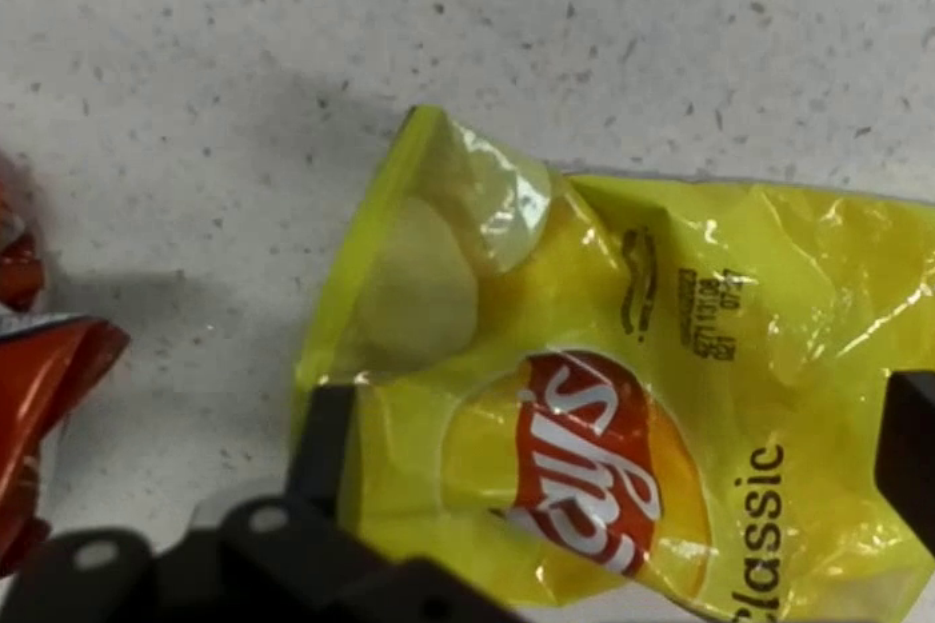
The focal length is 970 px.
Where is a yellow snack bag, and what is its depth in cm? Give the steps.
Location: (622, 342)
Opposite edges: (672, 597), (744, 182)
Span in the image = sqrt((744 - 672)**2 + (597 - 182)**2) = 421 px
Real span ~ 8.3 cm
Distance = focal length * real span / span in the image = 970 * 8.3 / 421 = 19.1 cm
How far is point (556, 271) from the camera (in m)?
0.188
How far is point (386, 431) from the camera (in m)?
0.183
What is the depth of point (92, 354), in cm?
17.4
